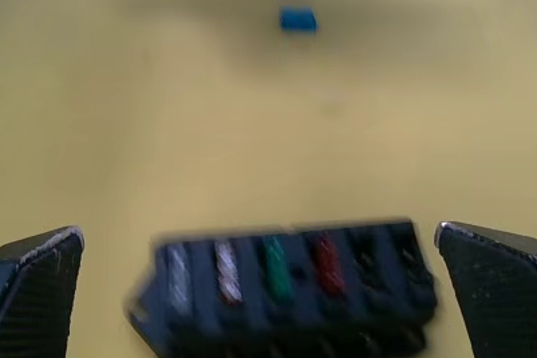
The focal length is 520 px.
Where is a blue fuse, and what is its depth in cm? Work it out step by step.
Position in the image: (296, 18)
Opposite edges: (280, 19), (315, 19)
Size in pixels = 315 - 280 = 35 px
Real size ≈ 1.8 cm
Distance = focal length · real size / size in pixels = 520 · 1.8 / 35 = 26.7 cm
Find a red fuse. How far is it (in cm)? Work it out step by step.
Position in the image: (331, 282)
Opposite edges: (320, 236), (334, 295)
Size in pixels = √((334 - 320)² + (295 - 236)²) = 61 px
Real size ≈ 2.0 cm
Distance = focal length · real size / size in pixels = 520 · 2.0 / 61 = 17.0 cm
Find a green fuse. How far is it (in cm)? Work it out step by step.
Position in the image: (275, 258)
Opposite edges: (269, 237), (283, 300)
Size in pixels = √((283 - 269)² + (300 - 237)²) = 65 px
Real size ≈ 2.1 cm
Distance = focal length · real size / size in pixels = 520 · 2.1 / 65 = 16.8 cm
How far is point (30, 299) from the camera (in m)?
0.074
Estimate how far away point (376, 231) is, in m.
0.177
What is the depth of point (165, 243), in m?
0.175
